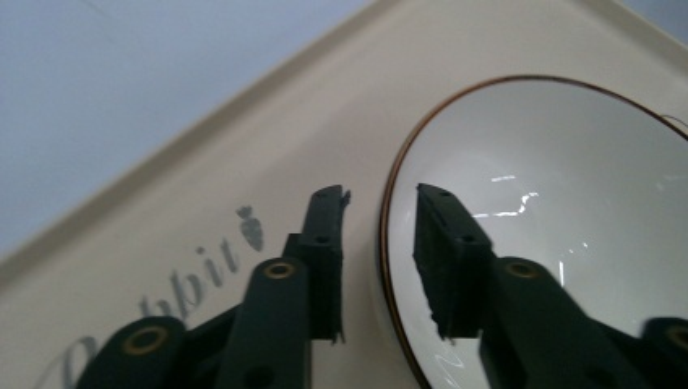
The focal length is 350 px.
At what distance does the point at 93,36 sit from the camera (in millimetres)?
171

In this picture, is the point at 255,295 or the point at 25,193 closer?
the point at 255,295

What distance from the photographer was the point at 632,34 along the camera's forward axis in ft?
0.709

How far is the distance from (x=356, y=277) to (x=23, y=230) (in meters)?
0.131

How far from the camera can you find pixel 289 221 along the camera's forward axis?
0.488ft

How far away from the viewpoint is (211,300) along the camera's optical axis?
0.438 feet

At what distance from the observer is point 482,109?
10.0cm

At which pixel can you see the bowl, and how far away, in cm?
(550, 201), 12.8 cm

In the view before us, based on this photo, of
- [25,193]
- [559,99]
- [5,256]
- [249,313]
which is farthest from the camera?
[25,193]

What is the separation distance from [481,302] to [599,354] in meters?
0.020

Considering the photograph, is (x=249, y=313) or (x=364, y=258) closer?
(x=249, y=313)

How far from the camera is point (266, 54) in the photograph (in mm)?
181

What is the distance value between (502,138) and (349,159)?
6.9 cm

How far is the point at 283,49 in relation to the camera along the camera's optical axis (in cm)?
18.4

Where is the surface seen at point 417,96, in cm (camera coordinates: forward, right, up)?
(18.2, 3.8, 5.1)

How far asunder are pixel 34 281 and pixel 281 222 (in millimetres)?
91

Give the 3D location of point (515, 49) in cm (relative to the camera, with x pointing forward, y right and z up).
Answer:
(20.4, 10.0, 8.5)

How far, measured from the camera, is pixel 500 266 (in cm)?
6.7

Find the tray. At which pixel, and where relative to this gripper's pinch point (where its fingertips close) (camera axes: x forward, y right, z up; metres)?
(202, 187), offset (0.035, -0.070, 0.011)
